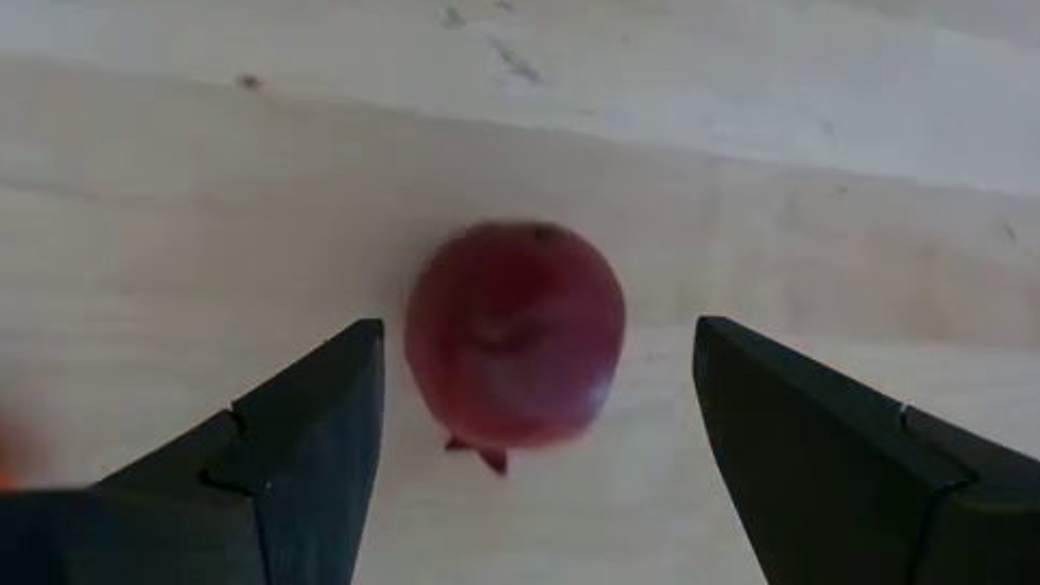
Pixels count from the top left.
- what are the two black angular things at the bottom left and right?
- gripper fingers
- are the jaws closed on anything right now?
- no, they're open
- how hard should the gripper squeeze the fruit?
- gently, to avoid bruising it
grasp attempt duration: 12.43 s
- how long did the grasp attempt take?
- 12.43 s
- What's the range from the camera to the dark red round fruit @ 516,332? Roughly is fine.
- about 133mm
